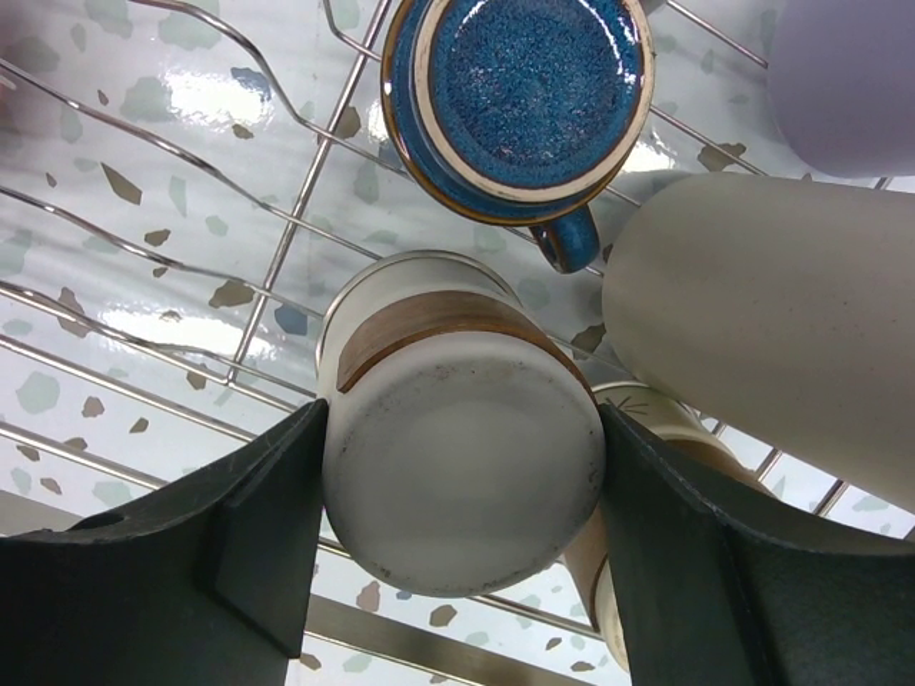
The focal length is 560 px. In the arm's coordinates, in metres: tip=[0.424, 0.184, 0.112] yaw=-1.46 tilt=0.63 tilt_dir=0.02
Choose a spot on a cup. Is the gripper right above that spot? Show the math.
Cup: pixel (516, 100)
Where the gripper would land: (463, 419)
Offset right in the image: about 0.010 m
Offset up in the image: about 0.076 m
Image right, in the arm's axes = (cos(yaw), sin(yaw)) = (cos(-1.46), sin(-1.46)) = (0.111, -0.994)
Image up, in the arm's axes = (-sin(yaw), cos(yaw)) = (0.994, 0.111)
Move = offset right * image right + offset up * image up = 0.010 * (0.111, -0.994) + 0.076 * (0.994, 0.111) = (0.077, -0.002) m
Target = tip + move = (0.424, 0.184) + (0.077, -0.002) = (0.501, 0.182) m
Distance to move = sqrt(0.077^2 + (-0.002)^2) = 0.077 m
Lined up (within 0.02 m)? 0.077 >= 0.02, so no
